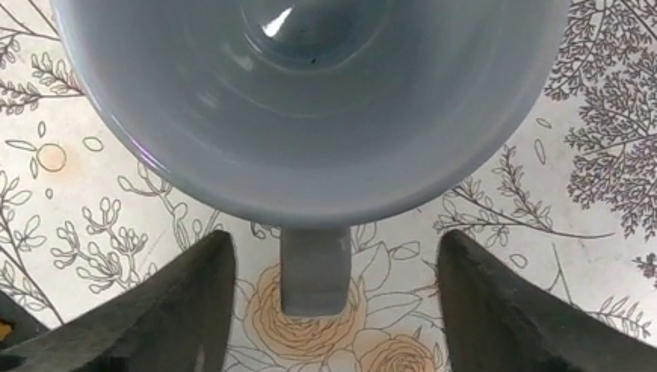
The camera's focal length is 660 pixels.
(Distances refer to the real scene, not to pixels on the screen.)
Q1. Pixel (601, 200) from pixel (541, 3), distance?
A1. Approximately 13.9 cm.

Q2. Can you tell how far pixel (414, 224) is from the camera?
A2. Approximately 22.4 cm.

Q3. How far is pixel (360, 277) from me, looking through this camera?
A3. Approximately 22.6 cm.

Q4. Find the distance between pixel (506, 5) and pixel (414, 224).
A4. Approximately 12.3 cm.

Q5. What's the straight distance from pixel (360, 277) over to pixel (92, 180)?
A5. Approximately 9.4 cm.

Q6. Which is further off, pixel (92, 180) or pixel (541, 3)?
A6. Pixel (92, 180).

